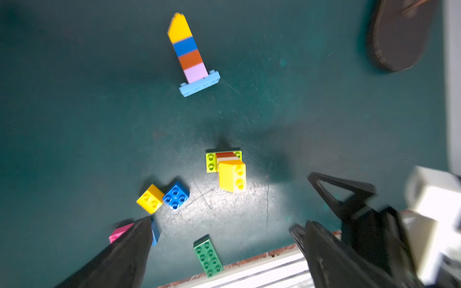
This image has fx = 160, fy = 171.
**Can you estimate how wide the long green brick at pixel x=205, y=252 actually is?
1: 34 mm
2: 16 mm**
1

**How big is the long green brick at pixel x=205, y=252 along its longest side?
1: 69 mm
2: 109 mm**
1

**Find which of the long green brick at pixel x=205, y=252 and the pink brick at pixel x=196, y=72 lies farther from the camera.
1: the long green brick
2: the pink brick**
1

